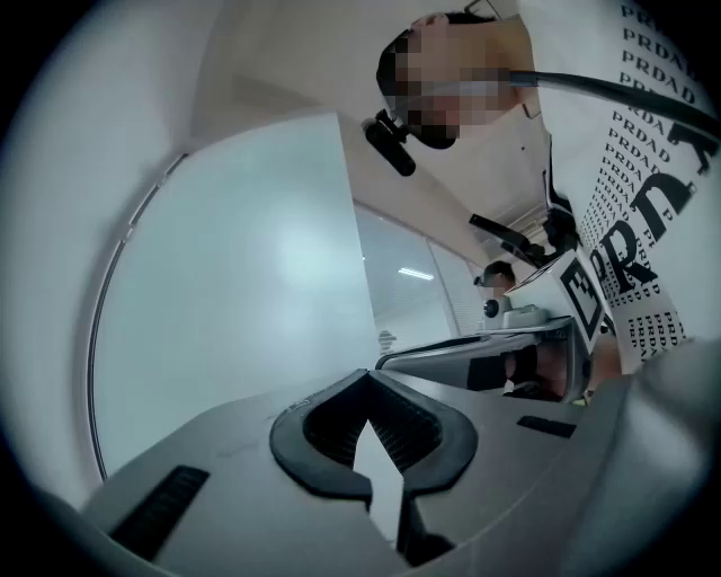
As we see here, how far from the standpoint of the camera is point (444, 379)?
8.7 centimetres

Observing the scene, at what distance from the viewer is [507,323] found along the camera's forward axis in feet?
0.389

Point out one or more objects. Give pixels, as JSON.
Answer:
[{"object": "door", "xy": [227, 317]}]

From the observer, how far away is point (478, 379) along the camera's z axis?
0.081m
